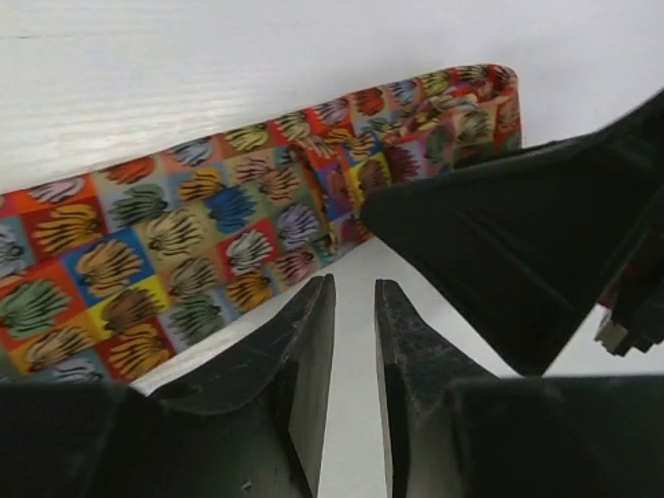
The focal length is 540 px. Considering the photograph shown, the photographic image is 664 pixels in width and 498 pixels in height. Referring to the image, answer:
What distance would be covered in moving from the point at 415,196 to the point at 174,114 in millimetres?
93

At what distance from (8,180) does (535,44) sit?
0.977 ft

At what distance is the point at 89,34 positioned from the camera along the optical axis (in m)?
0.18

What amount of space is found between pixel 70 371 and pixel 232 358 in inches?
4.45

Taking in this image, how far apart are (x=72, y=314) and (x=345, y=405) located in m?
0.12

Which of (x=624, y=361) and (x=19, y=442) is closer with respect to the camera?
(x=19, y=442)

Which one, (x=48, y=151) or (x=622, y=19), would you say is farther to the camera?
(x=622, y=19)

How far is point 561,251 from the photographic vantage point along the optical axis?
0.15 m

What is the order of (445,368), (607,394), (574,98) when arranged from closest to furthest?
(607,394)
(445,368)
(574,98)

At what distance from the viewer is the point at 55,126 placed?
0.18 metres

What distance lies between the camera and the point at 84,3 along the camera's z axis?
0.588 ft

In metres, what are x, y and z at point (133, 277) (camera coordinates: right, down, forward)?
(-0.067, 0.010, 0.187)

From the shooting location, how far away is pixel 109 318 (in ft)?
0.61

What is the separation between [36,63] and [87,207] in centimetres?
4.7

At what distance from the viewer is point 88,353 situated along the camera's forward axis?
18.5 centimetres

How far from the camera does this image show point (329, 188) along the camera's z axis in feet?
0.73

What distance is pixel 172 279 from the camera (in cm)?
19.6

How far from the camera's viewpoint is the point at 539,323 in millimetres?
153

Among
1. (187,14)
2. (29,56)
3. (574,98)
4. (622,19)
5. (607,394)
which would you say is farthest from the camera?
(622,19)

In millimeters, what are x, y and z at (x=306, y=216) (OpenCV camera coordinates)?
(-10, -14, 223)

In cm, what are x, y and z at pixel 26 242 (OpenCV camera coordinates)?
(-9.4, -0.2, 17.2)

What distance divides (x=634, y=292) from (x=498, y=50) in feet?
0.65

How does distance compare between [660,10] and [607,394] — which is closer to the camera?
[607,394]
